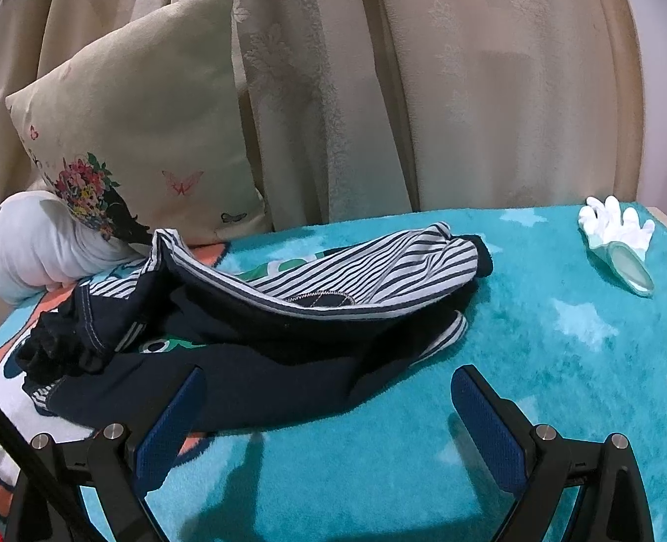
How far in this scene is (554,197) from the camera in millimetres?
272

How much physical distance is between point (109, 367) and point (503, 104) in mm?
423

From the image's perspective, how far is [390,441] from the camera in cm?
11.9

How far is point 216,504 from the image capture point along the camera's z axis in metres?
0.099

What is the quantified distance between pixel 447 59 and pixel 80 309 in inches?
15.38

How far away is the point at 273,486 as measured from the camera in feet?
0.353

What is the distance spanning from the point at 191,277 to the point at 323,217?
194 millimetres

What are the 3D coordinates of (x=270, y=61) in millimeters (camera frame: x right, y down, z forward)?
(-55, -189, 222)

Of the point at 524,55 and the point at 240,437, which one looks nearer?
the point at 240,437

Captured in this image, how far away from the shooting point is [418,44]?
0.733 feet

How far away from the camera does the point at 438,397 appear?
0.134 meters

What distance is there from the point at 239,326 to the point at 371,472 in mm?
107

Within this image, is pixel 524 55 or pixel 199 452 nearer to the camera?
pixel 199 452

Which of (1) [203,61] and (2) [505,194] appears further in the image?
(2) [505,194]

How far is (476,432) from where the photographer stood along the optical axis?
86mm

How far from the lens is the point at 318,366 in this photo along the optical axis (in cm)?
15.2

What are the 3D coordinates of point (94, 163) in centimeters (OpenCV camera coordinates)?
(-22.4, -10.3, 20.7)
